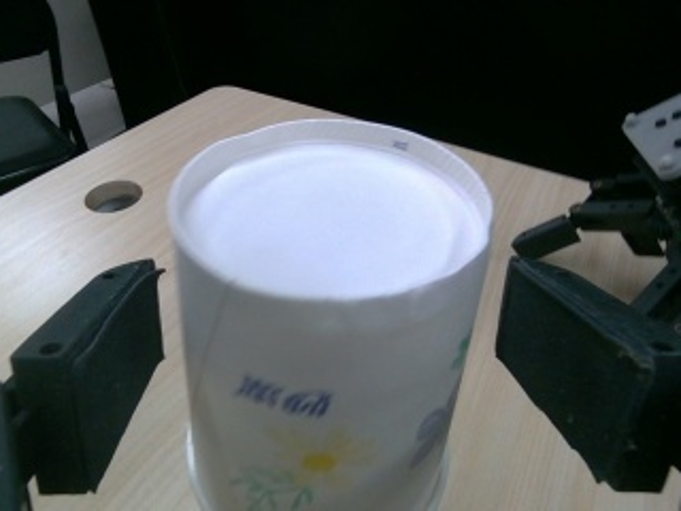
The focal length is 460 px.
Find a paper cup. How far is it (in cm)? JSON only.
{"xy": [330, 211], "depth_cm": 9.0}
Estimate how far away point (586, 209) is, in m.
0.310
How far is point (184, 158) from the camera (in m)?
0.452
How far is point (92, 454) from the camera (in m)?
0.070
